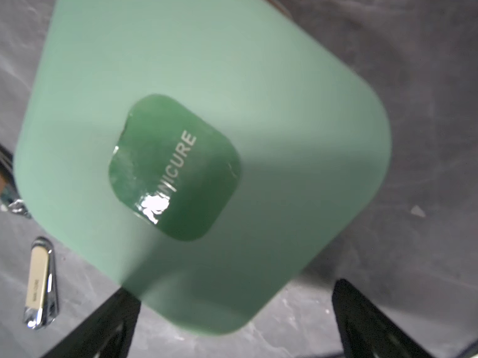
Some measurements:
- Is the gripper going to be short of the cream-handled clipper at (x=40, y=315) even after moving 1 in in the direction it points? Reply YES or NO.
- NO
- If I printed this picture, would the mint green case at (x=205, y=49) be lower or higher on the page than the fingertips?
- The mint green case at (x=205, y=49) is higher in the picture.
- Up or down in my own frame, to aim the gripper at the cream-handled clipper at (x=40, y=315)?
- Go down.
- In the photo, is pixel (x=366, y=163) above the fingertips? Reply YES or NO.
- YES.
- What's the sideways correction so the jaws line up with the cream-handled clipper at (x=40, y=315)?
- Estimate: 115 mm left.
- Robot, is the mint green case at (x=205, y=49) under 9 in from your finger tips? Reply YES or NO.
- YES
